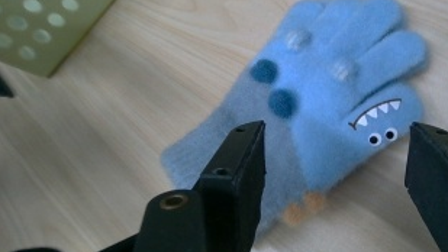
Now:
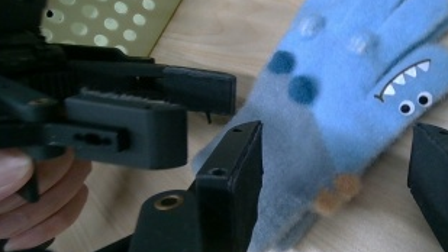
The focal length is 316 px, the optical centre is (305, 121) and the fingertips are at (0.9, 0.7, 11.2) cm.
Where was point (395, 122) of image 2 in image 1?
[363, 150]
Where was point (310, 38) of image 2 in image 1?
[296, 52]
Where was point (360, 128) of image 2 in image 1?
[333, 151]
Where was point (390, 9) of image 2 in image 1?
[373, 42]
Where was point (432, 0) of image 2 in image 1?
[411, 44]
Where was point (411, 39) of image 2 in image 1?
[387, 76]
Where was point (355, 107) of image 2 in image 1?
[331, 131]
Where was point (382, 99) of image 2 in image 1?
[355, 127]
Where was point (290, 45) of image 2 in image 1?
[275, 55]
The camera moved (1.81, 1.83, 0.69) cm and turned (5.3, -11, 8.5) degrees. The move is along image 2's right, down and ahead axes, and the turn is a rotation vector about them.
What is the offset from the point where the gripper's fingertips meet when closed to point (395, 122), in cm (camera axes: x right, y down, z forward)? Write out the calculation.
In image 1: (363, 150)
Lens distortion: small
With the camera's turn undone = (363, 150) rotated by (-5.3, 11, -8.5) degrees = (436, 168)
Parallax in y = 168 − 122 = 46 px
Pixels from centre = 168 − 121 = 47 px
Depth = (focal length × move down − pixels from centre × move ahead) / parallax = (316 × 1.83 − 47 × 0.69) / 46 = (578.28 − 32.43) / 46 = 545.85 / 46 = 11.9 cm
Right of the camera = (x − centre x) × depth / focal length = (395 − 305) × 11.9 / 316 = 3.4 cm
Down from the camera = (y − centre y) × depth / focal length = (122 − 121) × 11.9 / 316 = 0.0 cm
From the fingertips = (right, down, depth) − fingertips = (3.4, 0.0, 11.9) − (0.9, 0.7, 11.2) = (2.5, -0.7, 0.7) cm
Between the fingers? maybe
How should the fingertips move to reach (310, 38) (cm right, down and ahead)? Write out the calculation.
In image 1: (296, 52)
Lens distortion: small
With the camera's turn undone = (296, 52) rotated by (-5.3, 11, -8.5) degrees = (349, 79)
Parallax in y = 79 − 38 = 41 px
Pixels from centre = 79 − 121 = -42 px
Depth = (focal length × move down − pixels from centre × move ahead) / parallax = (316 × 1.83 − (-42) × 0.69) / 41 = (578.28 − (-28.98)) / 41 = 607.26 / 41 = 14.8 cm
Right of the camera = (x − centre x) × depth / focal length = (310 − 305) × 14.8 / 316 = 0.2 cm
Down from the camera = (y − centre y) × depth / focal length = (38 − 121) × 14.8 / 316 = -3.9 cm
From the fingertips = (right, down, depth) − fingertips = (0.2, -3.9, 14.8) − (0.9, 0.7, 11.2) = (-0.7, -4.6, 3.6) cm
Between the fingers? no
